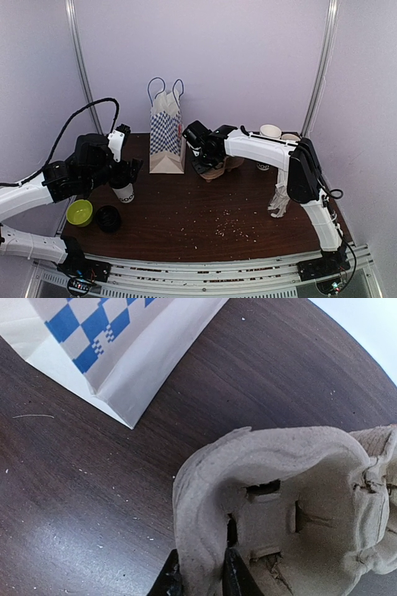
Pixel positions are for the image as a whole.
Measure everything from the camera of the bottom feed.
the depth at pixel (x=96, y=546)?
1. 10.4 inches
2. 6.1 inches
Answer:
2.
Would the carrier tray at (x=273, y=459) be farther from the viewpoint than pixel (x=20, y=470)?
1. No
2. Yes
Answer:
1.
Please determine how far apart pixel (x=42, y=500) and pixel (x=99, y=567) are.
1. 1.4 inches
2. 2.1 inches
3. 3.2 inches
Answer:
3.
how far is the carrier tray at (x=273, y=459) from pixel (x=190, y=340) in real life
1. 2.7 inches
2. 6.2 inches
3. 4.1 inches
Answer:
2.
I'd like the distance from the camera to pixel (x=42, y=500).
1. 5.9 inches
2. 19.5 inches
3. 35.3 inches
4. 10.8 inches
Answer:
1.
How far is it from pixel (x=106, y=575) over to pixel (x=103, y=567)?
Answer:
0.4 inches
